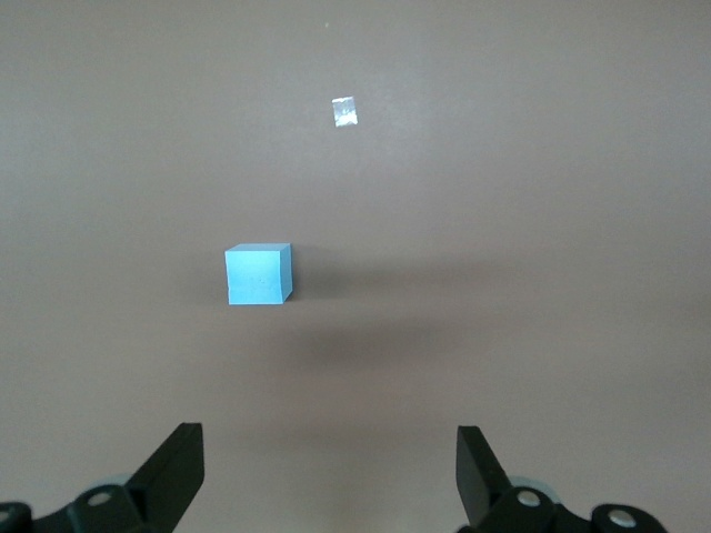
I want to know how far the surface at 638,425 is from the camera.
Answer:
It's 56.8 cm away.
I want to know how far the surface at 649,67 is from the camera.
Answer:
It's 46.7 cm away.
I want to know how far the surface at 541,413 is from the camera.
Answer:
It's 56.6 cm away.
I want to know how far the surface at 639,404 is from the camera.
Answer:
It's 56.1 cm away.
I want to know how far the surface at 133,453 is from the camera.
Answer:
It's 59.3 cm away.
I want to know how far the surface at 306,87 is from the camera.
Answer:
It's 47.9 cm away.
